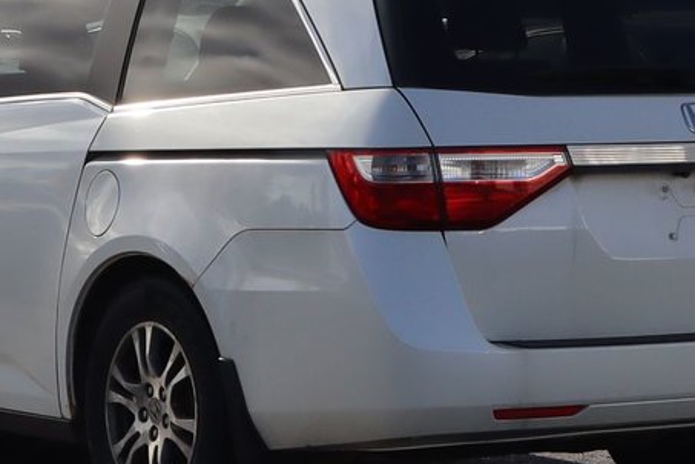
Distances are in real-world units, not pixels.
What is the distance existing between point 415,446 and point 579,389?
1.43ft

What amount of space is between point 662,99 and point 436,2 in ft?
2.09

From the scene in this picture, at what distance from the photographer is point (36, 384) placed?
22.9 feet

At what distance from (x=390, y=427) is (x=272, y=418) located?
1.12ft

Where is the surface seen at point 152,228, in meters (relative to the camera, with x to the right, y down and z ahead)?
(-0.52, -0.01, 6.43)

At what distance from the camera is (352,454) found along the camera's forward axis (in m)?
6.15

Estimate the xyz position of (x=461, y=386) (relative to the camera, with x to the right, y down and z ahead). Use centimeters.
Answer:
(28, 38, 591)

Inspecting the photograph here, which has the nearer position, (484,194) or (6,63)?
(484,194)

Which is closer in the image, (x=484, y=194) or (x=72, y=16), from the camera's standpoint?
(x=484, y=194)

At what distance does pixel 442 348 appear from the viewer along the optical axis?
5906 millimetres

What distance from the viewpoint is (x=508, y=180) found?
598 cm

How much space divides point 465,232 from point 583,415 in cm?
56

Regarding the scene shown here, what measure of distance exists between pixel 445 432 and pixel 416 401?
0.12 m

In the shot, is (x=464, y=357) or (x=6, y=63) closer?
(x=464, y=357)

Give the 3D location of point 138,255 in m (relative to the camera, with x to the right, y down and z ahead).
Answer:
(-0.57, 0.06, 6.52)

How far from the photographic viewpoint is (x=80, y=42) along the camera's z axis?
23.0 feet

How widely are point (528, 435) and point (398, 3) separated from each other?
1142mm

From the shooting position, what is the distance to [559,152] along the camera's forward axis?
602 cm

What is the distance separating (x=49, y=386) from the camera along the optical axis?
272 inches

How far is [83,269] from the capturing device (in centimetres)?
668

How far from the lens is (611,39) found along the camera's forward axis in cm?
632
